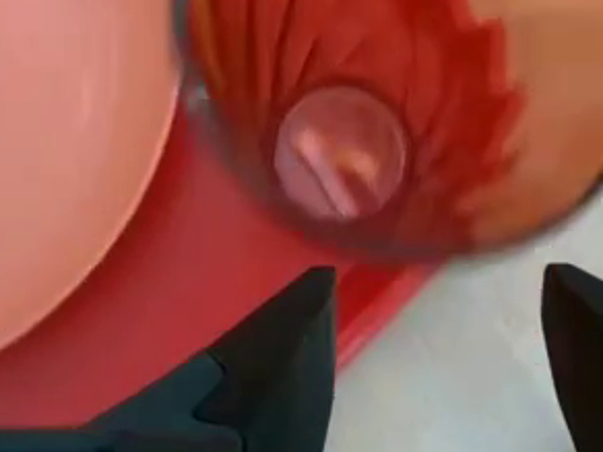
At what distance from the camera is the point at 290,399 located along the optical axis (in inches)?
2.93

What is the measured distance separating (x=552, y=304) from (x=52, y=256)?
207 mm

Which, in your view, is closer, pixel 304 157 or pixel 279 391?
pixel 279 391

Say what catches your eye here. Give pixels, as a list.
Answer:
- cup (411, 29)

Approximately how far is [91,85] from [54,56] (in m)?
0.018

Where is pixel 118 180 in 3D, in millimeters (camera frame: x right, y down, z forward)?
(-69, -18, 263)

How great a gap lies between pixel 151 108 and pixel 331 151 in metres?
0.072

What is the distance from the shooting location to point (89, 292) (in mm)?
266

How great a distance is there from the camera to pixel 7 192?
10.46 inches

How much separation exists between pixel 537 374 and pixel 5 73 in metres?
0.245

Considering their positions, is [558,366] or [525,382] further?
[525,382]

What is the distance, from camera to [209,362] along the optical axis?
7.3cm

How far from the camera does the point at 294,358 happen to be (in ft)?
0.244

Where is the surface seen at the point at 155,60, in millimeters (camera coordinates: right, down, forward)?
(-57, -65, 266)

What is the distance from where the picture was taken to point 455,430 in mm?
270

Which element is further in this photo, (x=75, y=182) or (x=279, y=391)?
(x=75, y=182)

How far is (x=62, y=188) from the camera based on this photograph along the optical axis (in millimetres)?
266

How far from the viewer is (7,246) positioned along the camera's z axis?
0.861ft
